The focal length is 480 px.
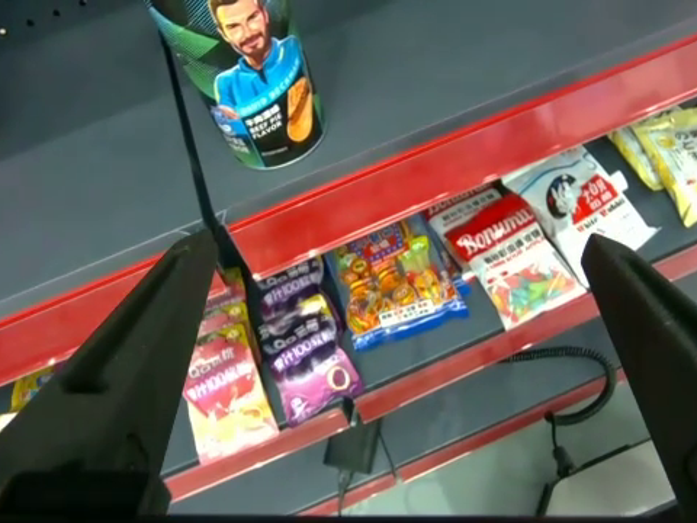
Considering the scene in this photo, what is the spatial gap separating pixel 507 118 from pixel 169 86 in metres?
0.25

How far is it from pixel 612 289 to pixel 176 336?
0.10 meters

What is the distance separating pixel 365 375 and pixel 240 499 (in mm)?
502

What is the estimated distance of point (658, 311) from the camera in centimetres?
9.5

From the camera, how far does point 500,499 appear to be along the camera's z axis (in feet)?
3.22

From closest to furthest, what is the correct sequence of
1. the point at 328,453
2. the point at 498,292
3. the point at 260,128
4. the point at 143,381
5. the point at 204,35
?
the point at 143,381
the point at 204,35
the point at 260,128
the point at 498,292
the point at 328,453

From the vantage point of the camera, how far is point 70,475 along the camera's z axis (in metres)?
0.07

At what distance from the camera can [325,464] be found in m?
0.94

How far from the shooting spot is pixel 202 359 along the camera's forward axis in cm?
65.2

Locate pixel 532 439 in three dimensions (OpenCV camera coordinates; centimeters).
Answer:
(39.9, 38.7, 101.1)

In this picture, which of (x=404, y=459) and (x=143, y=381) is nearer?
(x=143, y=381)

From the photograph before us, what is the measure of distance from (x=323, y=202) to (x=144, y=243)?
4.27 inches

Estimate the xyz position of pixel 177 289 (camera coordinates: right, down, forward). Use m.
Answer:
(-0.036, 0.006, 0.102)

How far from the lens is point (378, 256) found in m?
0.69

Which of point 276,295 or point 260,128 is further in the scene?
point 276,295

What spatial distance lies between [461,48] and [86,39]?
1.076 ft

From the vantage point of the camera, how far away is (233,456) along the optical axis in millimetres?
629

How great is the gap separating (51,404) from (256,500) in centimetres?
98.4

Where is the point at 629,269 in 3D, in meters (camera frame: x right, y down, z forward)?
(0.065, 0.002, 0.108)

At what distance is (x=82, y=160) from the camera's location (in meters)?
0.34

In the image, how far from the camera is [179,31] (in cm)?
22.5

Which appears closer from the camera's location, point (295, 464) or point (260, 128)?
point (260, 128)

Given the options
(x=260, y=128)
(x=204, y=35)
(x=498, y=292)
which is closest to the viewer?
(x=204, y=35)
